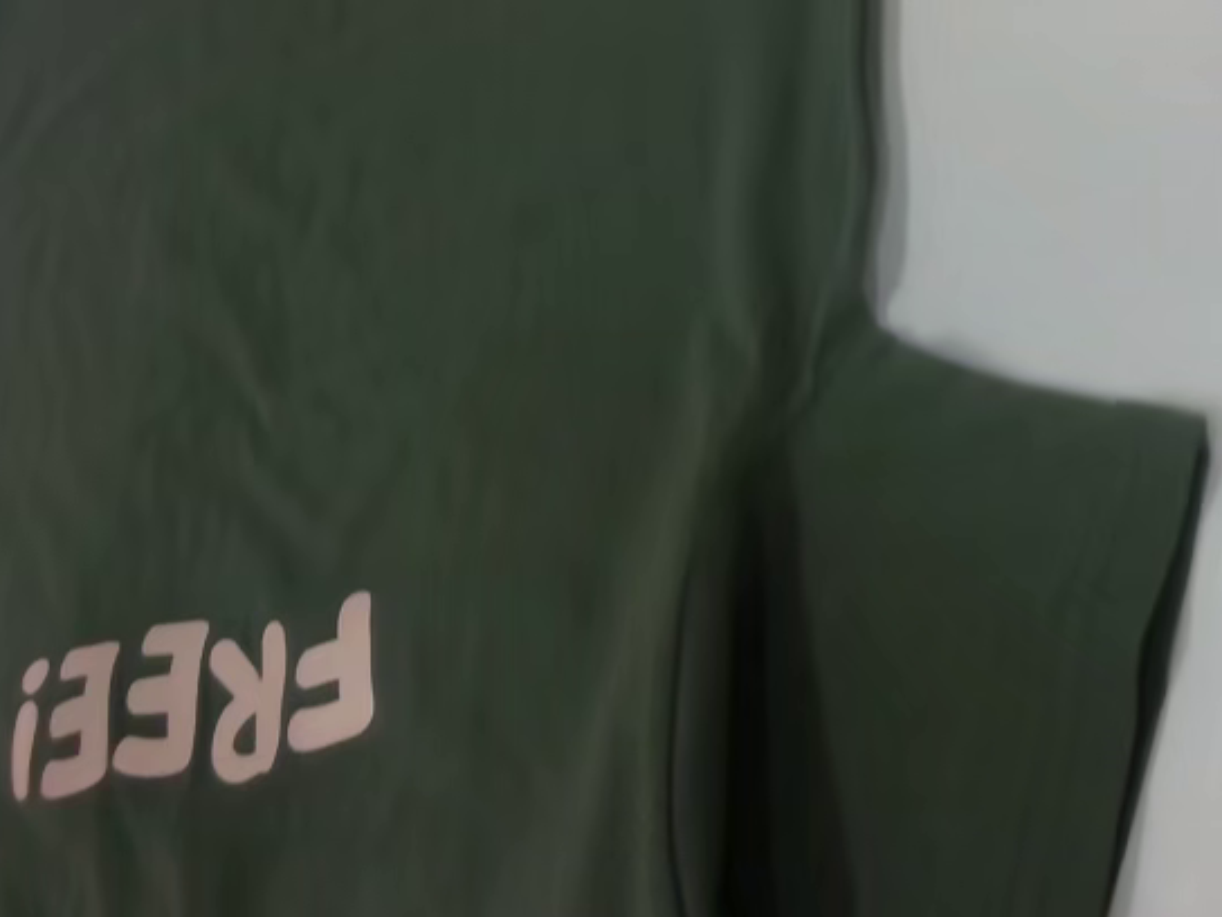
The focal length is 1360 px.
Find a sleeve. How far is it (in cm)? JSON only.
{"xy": [967, 545], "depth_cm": 32.9}
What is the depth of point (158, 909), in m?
0.432
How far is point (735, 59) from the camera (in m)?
0.429
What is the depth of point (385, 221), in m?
0.496
